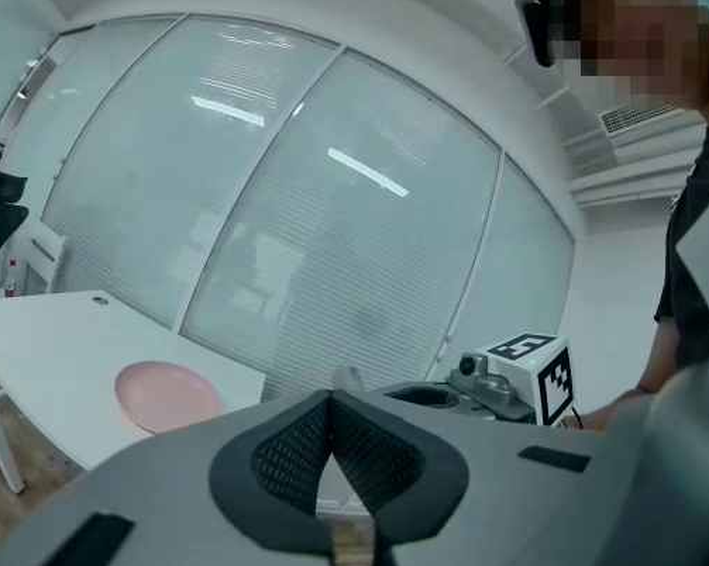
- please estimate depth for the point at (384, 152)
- 86.9 centimetres
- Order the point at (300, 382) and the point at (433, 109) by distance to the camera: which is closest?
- The point at (300, 382)
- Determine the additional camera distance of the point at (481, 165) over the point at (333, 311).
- 23.6 centimetres
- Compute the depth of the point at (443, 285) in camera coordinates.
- 96.6 centimetres
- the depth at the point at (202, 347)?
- 67.0 centimetres
